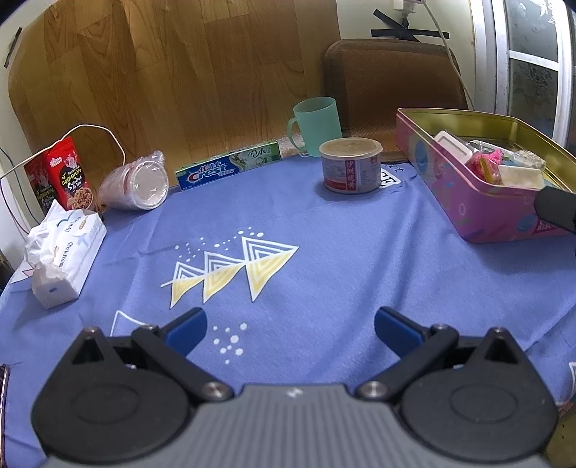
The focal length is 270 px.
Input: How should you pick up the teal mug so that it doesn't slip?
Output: Grip its handle or body firmly, keeping it upright.
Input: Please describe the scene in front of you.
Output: A table covered with a blue patterned cloth has several items along its far edge, including a teal mug, a round can, a long narrow box and a red packet. A pink bin holding assorted items sits on the right, and a white bag-like item is on the left. A wooden panel and a brown chair back are behind the table.
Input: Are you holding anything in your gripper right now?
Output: No, the gripper's dark jaws are open with nothing between them.
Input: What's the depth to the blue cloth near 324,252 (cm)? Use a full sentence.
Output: From the viewpoint of this photo, the blue cloth near 324,252 is 26.6 cm away.
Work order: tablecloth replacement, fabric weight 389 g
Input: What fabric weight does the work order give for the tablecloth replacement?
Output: The work order gives a fabric weight of 389 g.
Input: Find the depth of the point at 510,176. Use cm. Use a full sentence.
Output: Relative to the camera, the point at 510,176 sits at a depth of 22.9 cm.
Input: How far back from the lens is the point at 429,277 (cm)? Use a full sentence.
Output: The depth at the point at 429,277 is 21.6 cm.
